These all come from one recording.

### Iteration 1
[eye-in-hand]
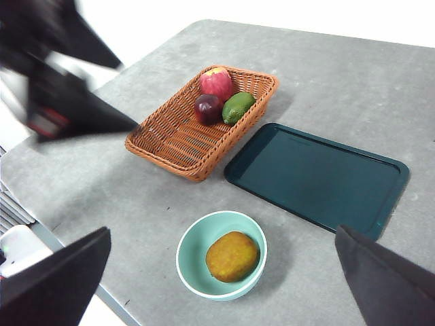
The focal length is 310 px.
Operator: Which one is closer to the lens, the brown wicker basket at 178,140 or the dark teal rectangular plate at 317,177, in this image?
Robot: the dark teal rectangular plate
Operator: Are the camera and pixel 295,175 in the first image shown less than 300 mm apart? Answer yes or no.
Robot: no
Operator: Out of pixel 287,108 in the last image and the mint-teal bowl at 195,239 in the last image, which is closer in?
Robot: the mint-teal bowl at 195,239 in the last image

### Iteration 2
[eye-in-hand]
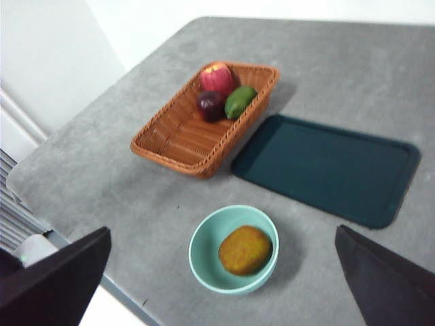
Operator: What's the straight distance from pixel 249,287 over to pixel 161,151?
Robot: 348 mm
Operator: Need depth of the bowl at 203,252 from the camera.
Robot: 430 mm
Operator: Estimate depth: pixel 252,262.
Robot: 397 mm
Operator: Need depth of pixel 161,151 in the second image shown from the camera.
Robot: 619 mm
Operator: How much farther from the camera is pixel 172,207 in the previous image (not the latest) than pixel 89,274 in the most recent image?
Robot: 421 mm

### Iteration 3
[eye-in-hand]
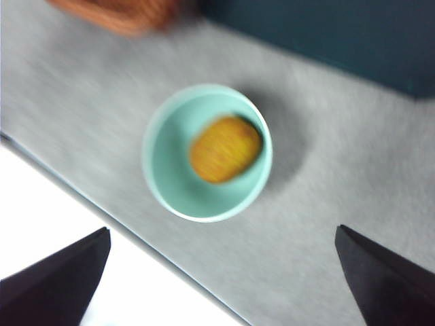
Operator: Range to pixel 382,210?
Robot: 265 mm

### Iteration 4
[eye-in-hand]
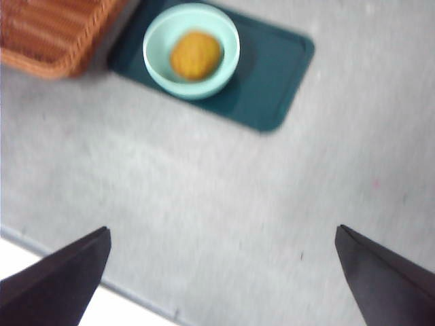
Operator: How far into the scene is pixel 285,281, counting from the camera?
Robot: 363 mm
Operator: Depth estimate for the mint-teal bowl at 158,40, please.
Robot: 397 mm
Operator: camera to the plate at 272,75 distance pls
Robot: 429 mm

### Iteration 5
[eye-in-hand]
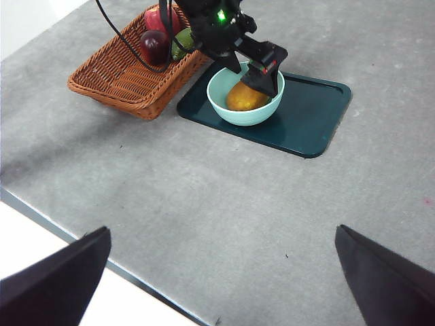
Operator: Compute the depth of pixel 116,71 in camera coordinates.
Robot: 608 mm
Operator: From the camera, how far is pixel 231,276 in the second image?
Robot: 417 mm

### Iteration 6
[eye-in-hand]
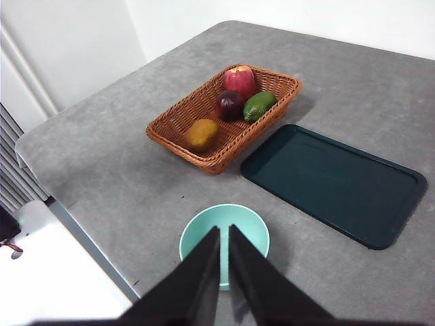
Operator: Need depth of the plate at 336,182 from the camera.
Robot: 502 mm
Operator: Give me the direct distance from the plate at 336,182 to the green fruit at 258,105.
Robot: 205 mm
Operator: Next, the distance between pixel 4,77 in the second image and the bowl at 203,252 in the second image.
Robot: 1173 mm
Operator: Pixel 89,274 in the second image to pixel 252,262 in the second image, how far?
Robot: 316 mm
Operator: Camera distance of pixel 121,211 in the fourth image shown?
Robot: 389 mm
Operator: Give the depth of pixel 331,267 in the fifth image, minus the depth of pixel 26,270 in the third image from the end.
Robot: 262 mm
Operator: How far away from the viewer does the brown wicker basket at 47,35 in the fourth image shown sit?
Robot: 446 mm
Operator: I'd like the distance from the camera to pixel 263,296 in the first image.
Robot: 402 mm
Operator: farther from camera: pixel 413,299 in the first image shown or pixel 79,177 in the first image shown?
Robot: pixel 79,177 in the first image shown
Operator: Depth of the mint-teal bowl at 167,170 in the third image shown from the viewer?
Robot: 305 mm
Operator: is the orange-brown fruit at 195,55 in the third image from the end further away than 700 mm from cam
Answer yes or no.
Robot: no
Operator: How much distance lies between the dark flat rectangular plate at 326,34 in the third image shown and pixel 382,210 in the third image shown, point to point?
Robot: 170 mm
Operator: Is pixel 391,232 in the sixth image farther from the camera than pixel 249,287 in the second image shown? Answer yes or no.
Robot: yes
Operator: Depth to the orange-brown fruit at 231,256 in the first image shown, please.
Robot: 401 mm
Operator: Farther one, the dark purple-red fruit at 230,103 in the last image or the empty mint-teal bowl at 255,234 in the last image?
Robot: the dark purple-red fruit
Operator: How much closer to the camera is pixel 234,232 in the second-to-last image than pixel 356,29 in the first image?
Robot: 367 mm
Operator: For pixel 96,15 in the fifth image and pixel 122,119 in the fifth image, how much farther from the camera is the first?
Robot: 253 mm
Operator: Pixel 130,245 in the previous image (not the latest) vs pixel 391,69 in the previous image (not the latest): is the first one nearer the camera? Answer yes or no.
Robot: yes
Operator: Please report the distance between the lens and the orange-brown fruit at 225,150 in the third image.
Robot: 273 mm
